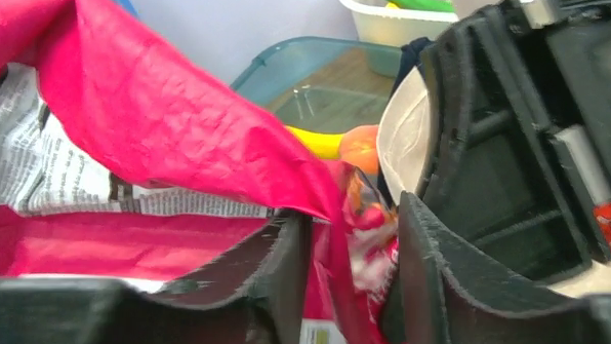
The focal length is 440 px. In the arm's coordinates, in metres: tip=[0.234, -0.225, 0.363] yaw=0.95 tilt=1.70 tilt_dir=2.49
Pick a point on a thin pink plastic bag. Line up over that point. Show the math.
Thin pink plastic bag: pixel (154, 119)
Going straight down, the gripper lands at: (366, 237)
Error right in the image ≈ -0.039 m
Error up in the image ≈ -0.017 m (as if seen from straight overhead; perspective puts the point's pixel above the landing spot)
Image right, in the arm's axes = (cos(yaw), sin(yaw)) = (cos(0.95), sin(0.95)) = (0.582, 0.813)
Image up, in the arm's axes = (-sin(yaw), cos(yaw)) = (-0.813, 0.582)
Move = error right × image right + error up × image up = -0.039 × (0.582, 0.813) + (-0.017) × (-0.813, 0.582) = (-0.009, -0.042) m
New position = tip + move = (0.234, -0.225) + (-0.009, -0.042) = (0.225, -0.267) m
Distance to move = √((-0.009)² + (-0.042)²) = 0.043 m
Already lined up (within 0.02 m)? 0.043 ≥ 0.02, so no
